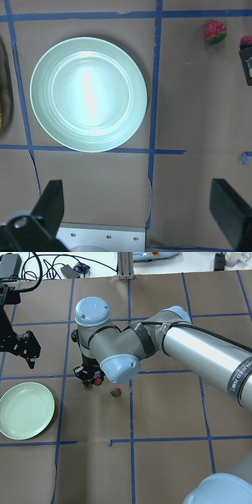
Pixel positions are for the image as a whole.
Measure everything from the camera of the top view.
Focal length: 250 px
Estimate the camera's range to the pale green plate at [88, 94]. 421 millimetres, roughly.
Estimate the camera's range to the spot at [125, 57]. 380 millimetres, roughly.
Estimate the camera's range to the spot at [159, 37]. 387 millimetres, roughly.
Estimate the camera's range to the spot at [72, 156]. 479 millimetres, roughly.
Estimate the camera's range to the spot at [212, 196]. 142 millimetres, roughly.
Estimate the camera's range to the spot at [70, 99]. 425 millimetres, roughly.
